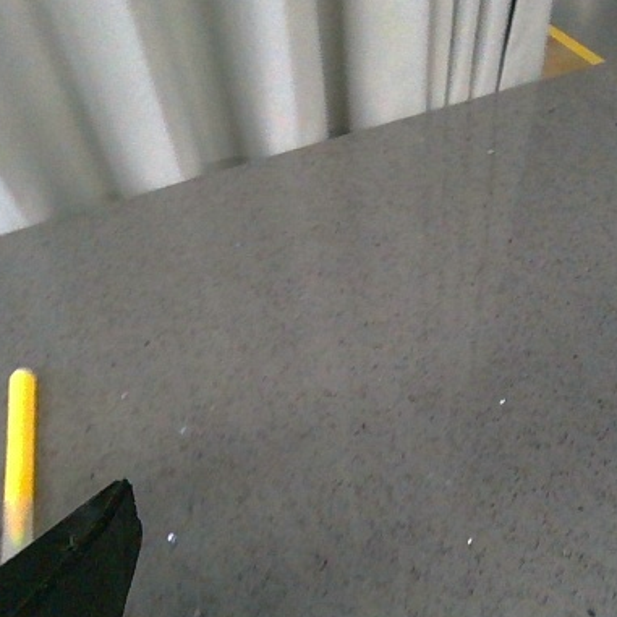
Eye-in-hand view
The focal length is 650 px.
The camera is 32 centimeters above the work surface.
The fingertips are 23 centimeters off the work surface.
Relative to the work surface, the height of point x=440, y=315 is 0 centimeters.
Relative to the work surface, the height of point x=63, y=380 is 0 centimeters.
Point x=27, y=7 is 14 centimeters above the work surface.
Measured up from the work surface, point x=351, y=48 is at 6 centimeters.
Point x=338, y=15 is 9 centimeters above the work surface.
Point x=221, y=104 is 3 centimeters above the work surface.
